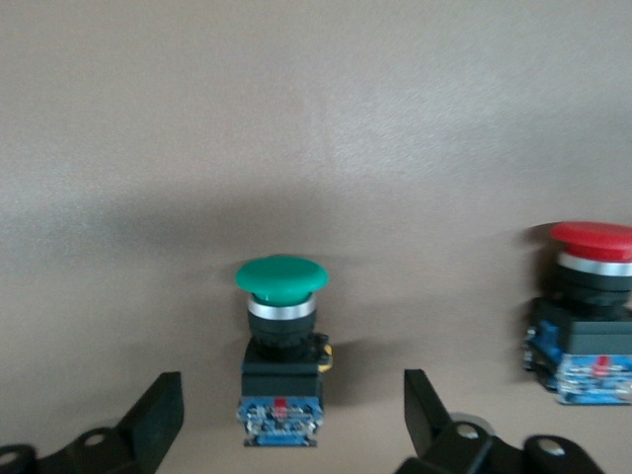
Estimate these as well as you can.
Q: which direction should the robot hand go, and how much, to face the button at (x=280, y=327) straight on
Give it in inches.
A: left 0 and up 1
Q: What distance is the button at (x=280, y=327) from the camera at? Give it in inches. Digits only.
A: 6
